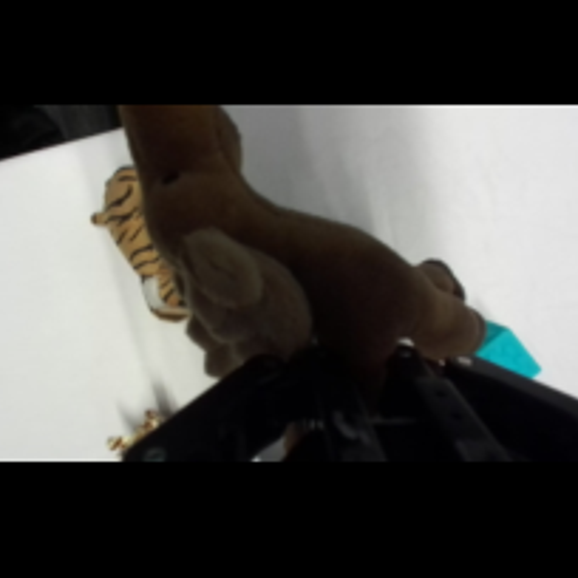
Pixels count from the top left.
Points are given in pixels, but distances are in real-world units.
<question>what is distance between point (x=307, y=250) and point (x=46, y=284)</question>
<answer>0.324 m</answer>
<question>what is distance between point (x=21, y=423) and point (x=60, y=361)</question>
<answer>0.080 m</answer>
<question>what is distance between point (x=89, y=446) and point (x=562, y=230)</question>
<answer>0.548 m</answer>
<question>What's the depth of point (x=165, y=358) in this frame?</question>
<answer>0.352 m</answer>
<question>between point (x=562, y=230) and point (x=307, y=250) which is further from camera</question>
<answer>point (x=562, y=230)</answer>
